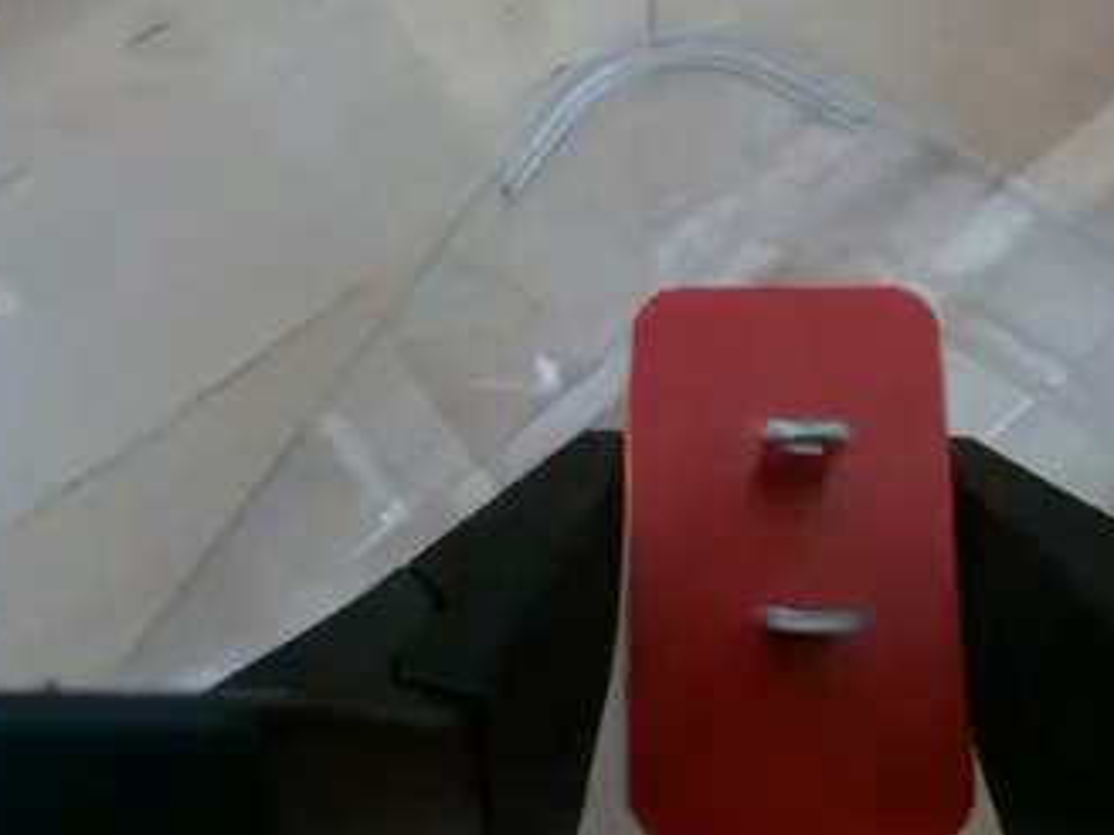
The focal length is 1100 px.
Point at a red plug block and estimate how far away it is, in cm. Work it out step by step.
Location: (799, 558)
Endpoints: (622, 575), (955, 562)
Size in the image = √((955 - 622)² + (575 - 562)²) = 333 px
Physical size ≈ 2.7 cm
Depth = focal length × physical size / size in the image = 1100 × 2.7 / 333 = 8.9 cm
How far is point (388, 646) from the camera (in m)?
0.064
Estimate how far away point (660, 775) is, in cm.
8.5
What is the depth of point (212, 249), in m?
0.162
